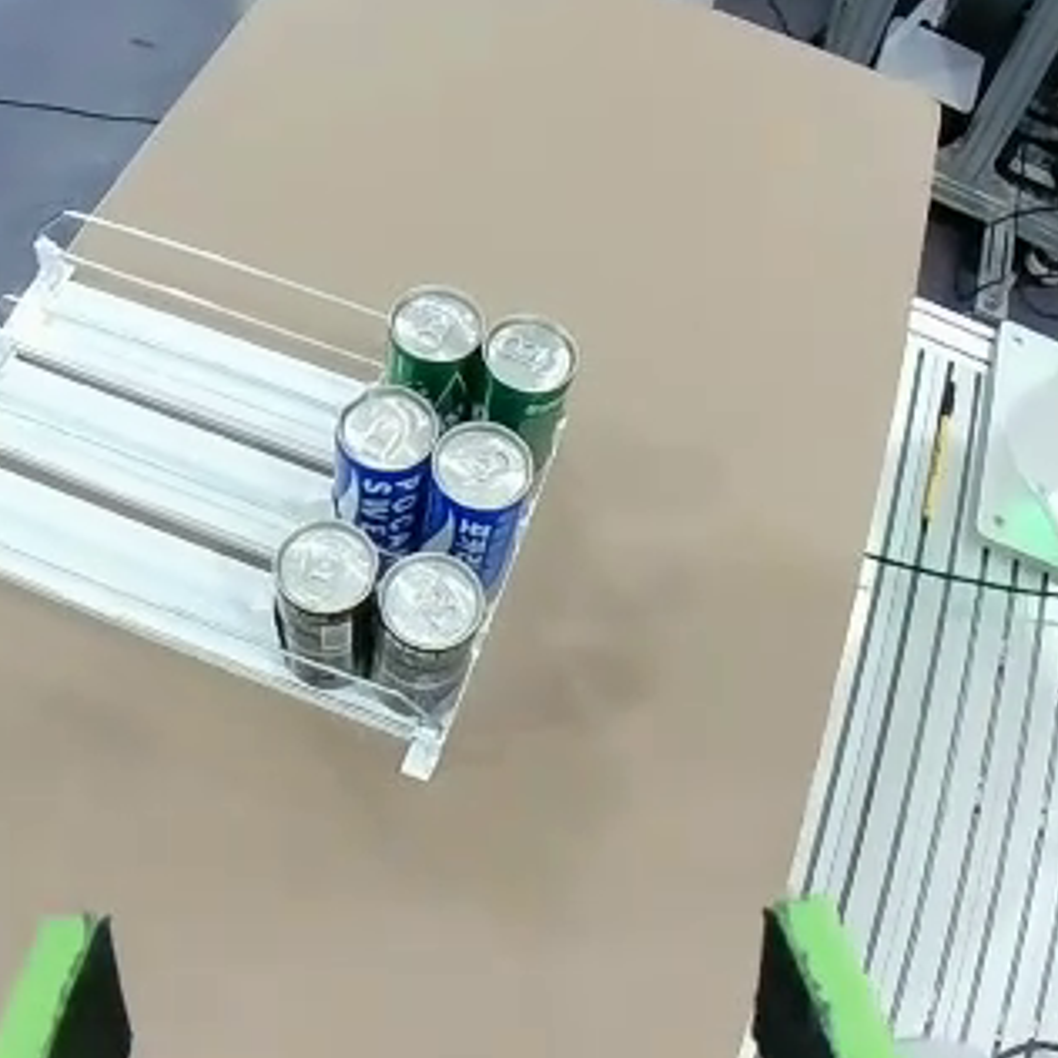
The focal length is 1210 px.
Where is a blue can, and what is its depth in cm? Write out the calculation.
Pixel: (390, 426)
Edges: (336, 472), (430, 472)
Apparent span = 430 - 336 = 94 px
Actual span ≈ 4.8 cm
Distance = focal length * actual span / apparent span = 1210 * 4.8 / 94 = 61.8 cm
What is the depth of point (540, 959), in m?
0.639
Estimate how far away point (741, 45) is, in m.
0.991
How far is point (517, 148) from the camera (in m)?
0.899
